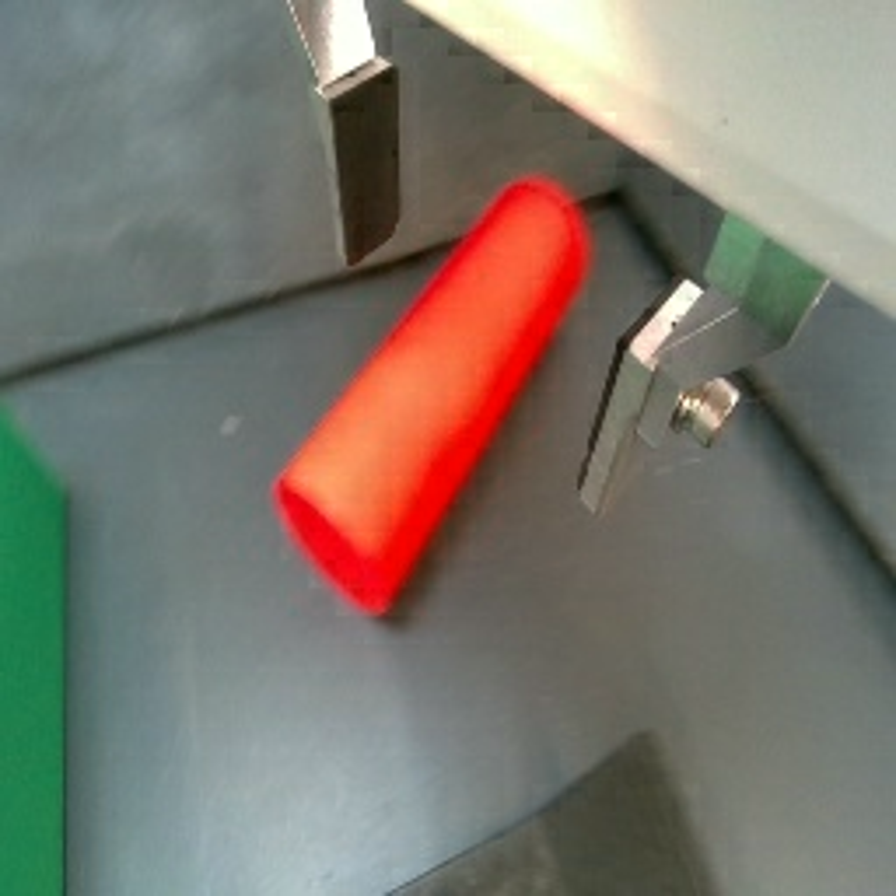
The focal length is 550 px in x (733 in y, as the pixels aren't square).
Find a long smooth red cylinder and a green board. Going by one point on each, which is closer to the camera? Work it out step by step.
Long smooth red cylinder: pixel (369, 491), depth ≈ 17.5 cm
Green board: pixel (33, 502), depth ≈ 20.3 cm
Compare the depths: 17.5 < 20.3
Closer: long smooth red cylinder
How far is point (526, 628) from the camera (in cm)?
20.0
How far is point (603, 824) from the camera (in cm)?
15.1
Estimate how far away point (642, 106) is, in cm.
7.0
